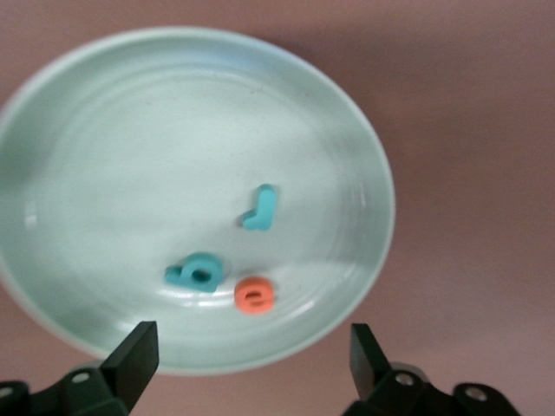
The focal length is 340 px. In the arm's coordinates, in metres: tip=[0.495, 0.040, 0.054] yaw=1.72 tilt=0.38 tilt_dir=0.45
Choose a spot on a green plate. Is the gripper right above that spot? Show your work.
Green plate: pixel (363, 155)
Spot straight below the gripper: (251, 267)
Offset right in the image: about 0.058 m
Offset up in the image: about 0.075 m
Image right, in the arm's axes = (cos(yaw), sin(yaw)) = (cos(1.72), sin(1.72)) = (-0.149, 0.989)
Image up, in the arm's axes = (-sin(yaw), cos(yaw)) = (-0.989, -0.149)
Move = offset right * image right + offset up * image up = 0.058 * (-0.149, 0.989) + 0.075 * (-0.989, -0.149) = (-0.083, 0.046) m
Goal = tip + move = (0.495, 0.040) + (-0.083, 0.046) = (0.412, 0.086) m
Length of the move = sqrt((-0.083)^2 + 0.046^2) = 0.095 m
Lined up (within 0.02 m)? 0.095 >= 0.02, so no
